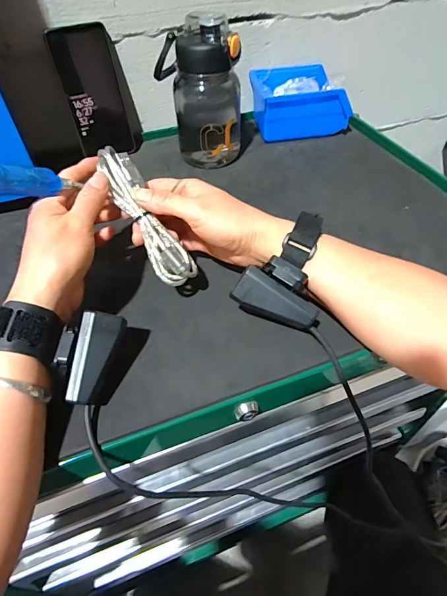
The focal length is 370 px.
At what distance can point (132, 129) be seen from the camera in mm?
554

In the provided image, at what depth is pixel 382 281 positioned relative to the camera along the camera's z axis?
292 mm

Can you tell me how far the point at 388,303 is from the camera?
0.29 m

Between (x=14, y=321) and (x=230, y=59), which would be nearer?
(x=14, y=321)

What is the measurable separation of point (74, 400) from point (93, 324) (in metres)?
0.06

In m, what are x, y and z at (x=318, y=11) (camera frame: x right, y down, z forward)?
(0.143, -0.431, 0.558)

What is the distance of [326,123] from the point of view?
56.1 centimetres

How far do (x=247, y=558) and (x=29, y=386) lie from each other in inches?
37.36

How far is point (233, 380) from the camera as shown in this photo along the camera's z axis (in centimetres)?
31.2

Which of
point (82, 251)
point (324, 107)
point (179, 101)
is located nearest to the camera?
point (82, 251)

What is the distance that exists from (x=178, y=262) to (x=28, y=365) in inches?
5.62

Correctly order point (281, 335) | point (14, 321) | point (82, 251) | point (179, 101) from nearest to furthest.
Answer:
point (14, 321)
point (82, 251)
point (281, 335)
point (179, 101)

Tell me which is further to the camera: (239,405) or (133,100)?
(133,100)

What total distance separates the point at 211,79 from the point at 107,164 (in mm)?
229

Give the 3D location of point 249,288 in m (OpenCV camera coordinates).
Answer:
(0.021, -0.008, 0.302)

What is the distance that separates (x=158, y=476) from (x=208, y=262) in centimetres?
23.6

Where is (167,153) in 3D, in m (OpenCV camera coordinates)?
(-0.084, -0.216, 0.554)

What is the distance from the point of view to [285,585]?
92.5cm

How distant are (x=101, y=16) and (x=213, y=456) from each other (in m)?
0.56

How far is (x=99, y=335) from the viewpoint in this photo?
0.28 metres

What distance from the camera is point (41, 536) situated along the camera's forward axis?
14.39 inches

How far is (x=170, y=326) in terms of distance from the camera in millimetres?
345

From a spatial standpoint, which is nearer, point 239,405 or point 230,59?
point 239,405
